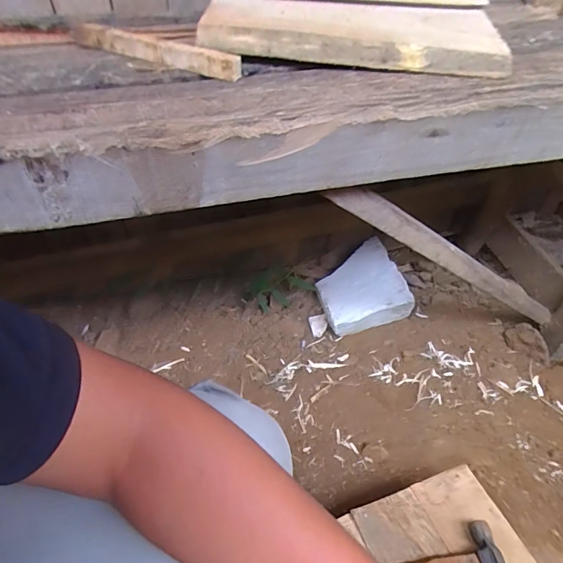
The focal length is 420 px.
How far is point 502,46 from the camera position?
1.492 ft

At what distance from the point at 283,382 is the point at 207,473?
0.641 m

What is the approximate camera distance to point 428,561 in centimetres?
50.9

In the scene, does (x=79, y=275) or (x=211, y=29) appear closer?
(x=211, y=29)

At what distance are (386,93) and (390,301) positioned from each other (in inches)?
23.95

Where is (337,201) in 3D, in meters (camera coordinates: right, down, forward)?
(0.067, -0.095, 0.498)

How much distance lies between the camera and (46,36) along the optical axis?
50.5 centimetres

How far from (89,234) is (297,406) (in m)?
0.528

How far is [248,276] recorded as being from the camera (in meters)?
1.128

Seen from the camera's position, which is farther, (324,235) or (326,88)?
(324,235)

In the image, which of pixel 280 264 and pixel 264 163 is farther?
pixel 280 264

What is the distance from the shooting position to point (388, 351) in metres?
0.937

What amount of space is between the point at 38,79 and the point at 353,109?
0.326 m

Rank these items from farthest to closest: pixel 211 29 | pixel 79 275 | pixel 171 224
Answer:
1. pixel 79 275
2. pixel 171 224
3. pixel 211 29

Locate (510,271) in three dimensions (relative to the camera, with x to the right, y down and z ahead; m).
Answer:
(0.594, -0.025, 1.084)

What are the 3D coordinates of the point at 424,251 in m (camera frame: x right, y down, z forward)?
(0.210, -0.044, 0.615)

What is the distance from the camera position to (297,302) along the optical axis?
1034 millimetres

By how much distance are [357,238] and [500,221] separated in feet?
1.162

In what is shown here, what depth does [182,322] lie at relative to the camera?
1.026m

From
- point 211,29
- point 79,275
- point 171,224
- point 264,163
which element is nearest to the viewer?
point 264,163

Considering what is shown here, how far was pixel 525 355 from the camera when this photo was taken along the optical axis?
2.997ft

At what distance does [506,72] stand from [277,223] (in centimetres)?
54.7

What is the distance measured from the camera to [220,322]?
1.011 metres
